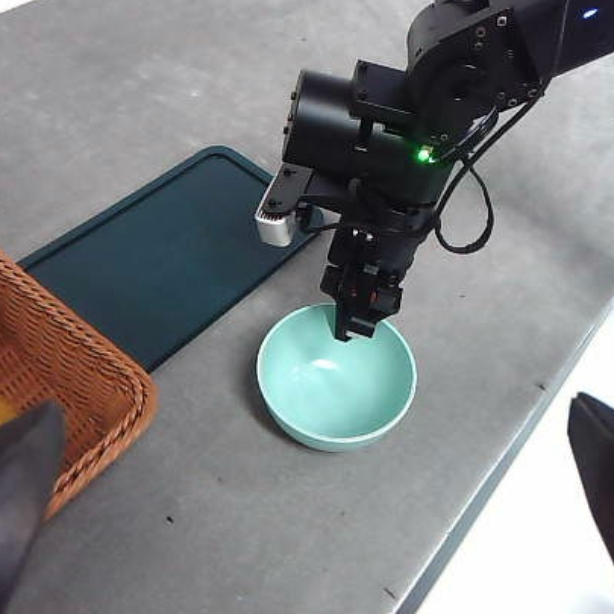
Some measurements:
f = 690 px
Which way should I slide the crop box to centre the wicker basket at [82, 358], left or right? Left
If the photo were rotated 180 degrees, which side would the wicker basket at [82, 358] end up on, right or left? Right
